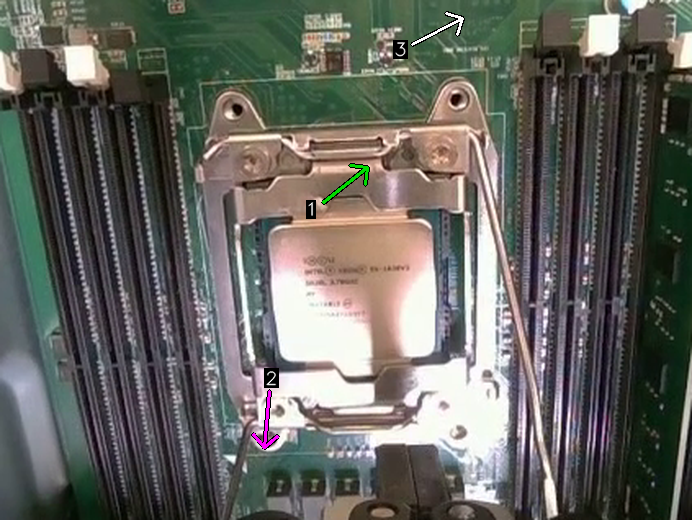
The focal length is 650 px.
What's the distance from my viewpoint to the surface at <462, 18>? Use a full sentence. Measured from the camera, the surface at <462, 18> is 155 mm away.
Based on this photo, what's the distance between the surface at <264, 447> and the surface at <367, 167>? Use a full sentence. A straight line from the surface at <264, 447> to the surface at <367, 167> would be 90 mm long.
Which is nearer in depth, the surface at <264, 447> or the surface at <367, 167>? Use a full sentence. Between the surface at <264, 447> and the surface at <367, 167>, the one more in the foreground is the surface at <367, 167>.
